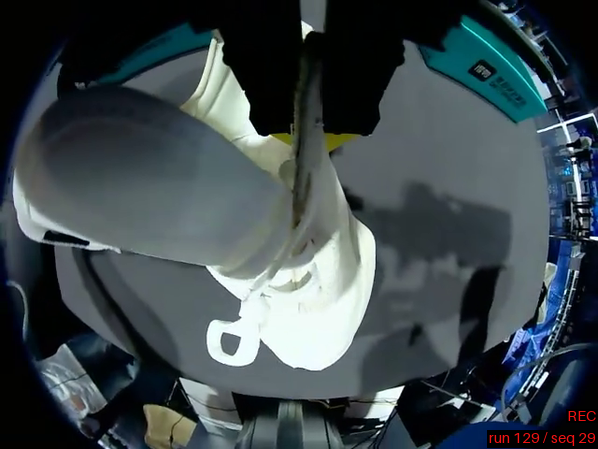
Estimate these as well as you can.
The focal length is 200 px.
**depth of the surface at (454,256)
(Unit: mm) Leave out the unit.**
243

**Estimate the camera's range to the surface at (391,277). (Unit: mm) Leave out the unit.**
239

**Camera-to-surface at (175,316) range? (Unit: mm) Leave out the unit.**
229

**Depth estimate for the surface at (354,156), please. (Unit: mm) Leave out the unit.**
234

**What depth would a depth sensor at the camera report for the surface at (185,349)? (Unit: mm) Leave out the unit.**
230

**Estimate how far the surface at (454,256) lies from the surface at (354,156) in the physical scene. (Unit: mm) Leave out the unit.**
219

